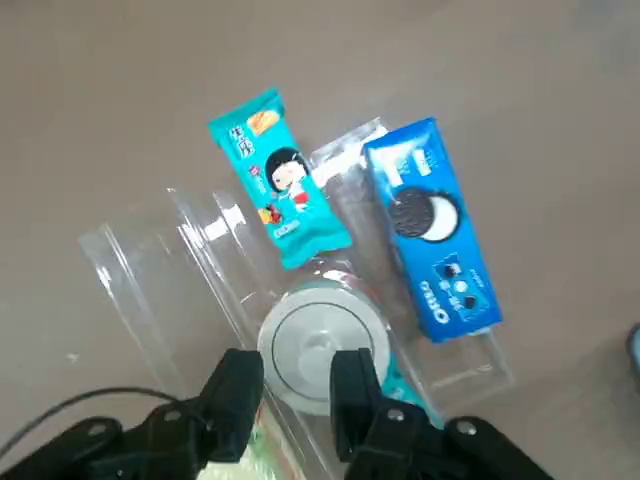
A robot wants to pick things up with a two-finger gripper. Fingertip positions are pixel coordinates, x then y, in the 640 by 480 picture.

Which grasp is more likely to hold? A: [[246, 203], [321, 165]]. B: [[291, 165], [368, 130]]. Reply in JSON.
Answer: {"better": "A", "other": "finger_hits_object"}

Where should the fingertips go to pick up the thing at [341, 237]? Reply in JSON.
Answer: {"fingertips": [[245, 205], [324, 164]]}

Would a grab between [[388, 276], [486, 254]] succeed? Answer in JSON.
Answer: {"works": true}

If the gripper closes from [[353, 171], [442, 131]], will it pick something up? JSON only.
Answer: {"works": false, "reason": "off_balance"}

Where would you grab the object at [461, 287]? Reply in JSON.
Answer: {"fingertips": [[371, 223], [462, 191]]}

